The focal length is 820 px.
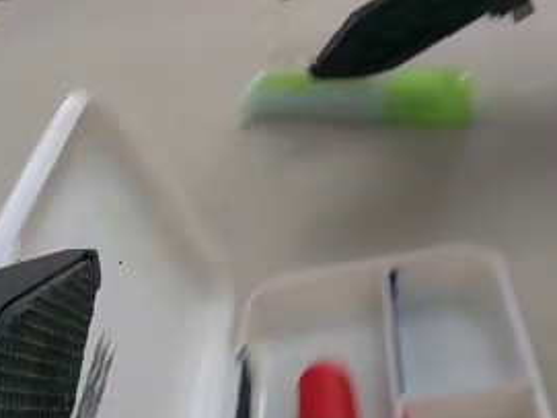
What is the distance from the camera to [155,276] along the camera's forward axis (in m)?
0.250

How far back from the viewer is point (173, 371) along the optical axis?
0.248m

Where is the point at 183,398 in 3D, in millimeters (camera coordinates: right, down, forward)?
(-28, 58, 248)

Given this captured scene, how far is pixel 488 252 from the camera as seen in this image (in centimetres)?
26.6

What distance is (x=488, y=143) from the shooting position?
33.1 cm

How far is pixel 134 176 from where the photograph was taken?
10.00 inches

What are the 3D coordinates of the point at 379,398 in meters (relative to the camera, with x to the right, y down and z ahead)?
(0.029, 0.055, 0.234)

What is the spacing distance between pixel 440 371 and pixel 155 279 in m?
0.090

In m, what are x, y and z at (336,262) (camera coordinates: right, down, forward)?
(0.021, 0.019, 0.293)

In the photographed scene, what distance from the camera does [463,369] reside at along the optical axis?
23.3 cm

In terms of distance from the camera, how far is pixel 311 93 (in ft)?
1.307

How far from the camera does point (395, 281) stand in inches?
10.64

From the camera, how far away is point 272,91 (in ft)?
1.372

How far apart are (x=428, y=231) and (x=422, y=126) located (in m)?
0.078
